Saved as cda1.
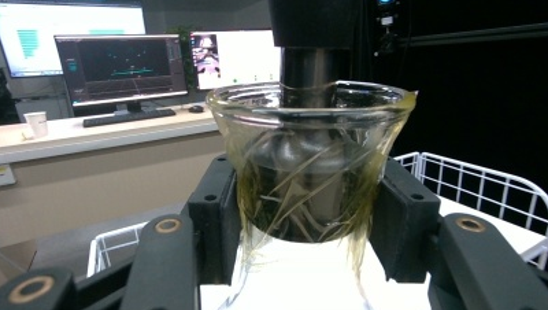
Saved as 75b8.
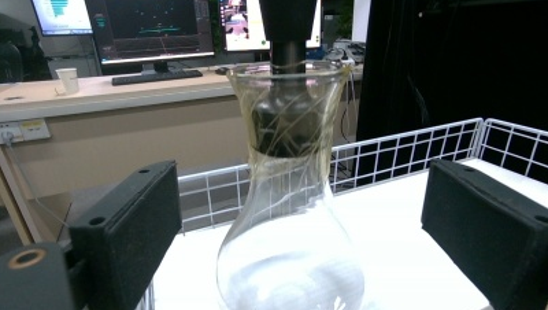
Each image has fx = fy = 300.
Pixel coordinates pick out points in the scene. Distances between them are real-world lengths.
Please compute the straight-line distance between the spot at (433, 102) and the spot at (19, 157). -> 1.72 meters.
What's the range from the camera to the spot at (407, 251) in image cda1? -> 0.07 meters.
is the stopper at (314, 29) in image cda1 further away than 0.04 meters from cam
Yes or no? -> Yes.
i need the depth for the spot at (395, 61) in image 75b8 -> 1.23 meters.
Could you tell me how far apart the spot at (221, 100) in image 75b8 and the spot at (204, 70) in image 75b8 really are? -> 0.36 meters.
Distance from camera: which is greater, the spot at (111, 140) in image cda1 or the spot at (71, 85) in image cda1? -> The spot at (71, 85) in image cda1.
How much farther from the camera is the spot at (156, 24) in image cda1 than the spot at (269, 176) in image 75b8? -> 3.63 meters.
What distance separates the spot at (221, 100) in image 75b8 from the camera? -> 1.41 meters.
